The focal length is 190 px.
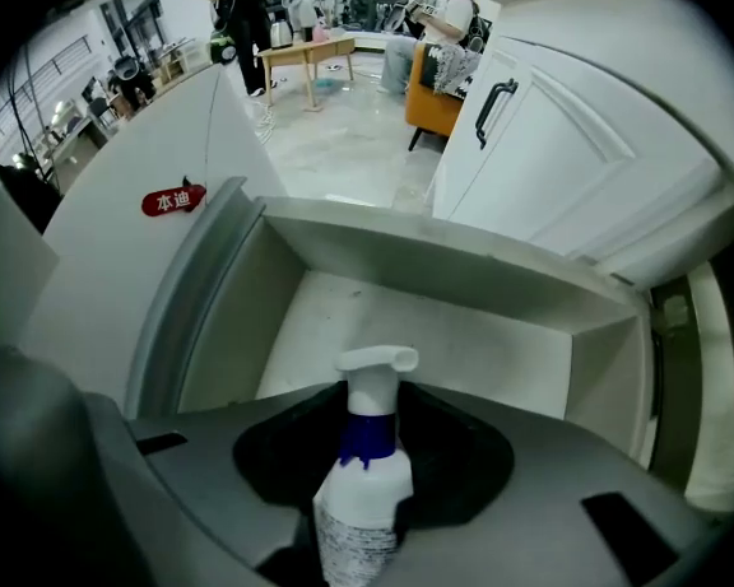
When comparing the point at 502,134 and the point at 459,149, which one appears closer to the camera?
the point at 502,134

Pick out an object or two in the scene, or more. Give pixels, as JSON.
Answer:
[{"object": "white cabinet door", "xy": [572, 126]}, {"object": "pump bottle", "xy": [362, 489]}, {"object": "open drawer", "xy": [483, 271]}, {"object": "red label", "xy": [172, 199]}]

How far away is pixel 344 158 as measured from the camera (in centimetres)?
89.0

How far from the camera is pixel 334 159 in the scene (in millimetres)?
885

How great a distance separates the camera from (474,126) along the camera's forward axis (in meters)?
0.294

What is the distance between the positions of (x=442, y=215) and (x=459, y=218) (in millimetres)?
144

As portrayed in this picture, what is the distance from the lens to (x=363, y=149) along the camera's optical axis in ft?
3.004

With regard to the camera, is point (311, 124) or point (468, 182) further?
point (311, 124)

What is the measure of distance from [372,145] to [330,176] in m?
0.347

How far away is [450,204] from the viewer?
1.351 ft

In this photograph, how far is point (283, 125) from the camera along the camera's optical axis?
3.368ft

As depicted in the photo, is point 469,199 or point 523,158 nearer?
point 523,158

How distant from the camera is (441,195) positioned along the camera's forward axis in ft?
1.697

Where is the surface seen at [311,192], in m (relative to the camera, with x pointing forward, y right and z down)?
(0.811, -0.259, -0.461)

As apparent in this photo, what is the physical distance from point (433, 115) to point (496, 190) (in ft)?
2.834

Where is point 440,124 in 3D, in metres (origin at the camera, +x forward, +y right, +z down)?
(0.713, 0.346, -0.827)

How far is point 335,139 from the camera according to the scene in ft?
3.113

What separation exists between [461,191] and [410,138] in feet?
3.181
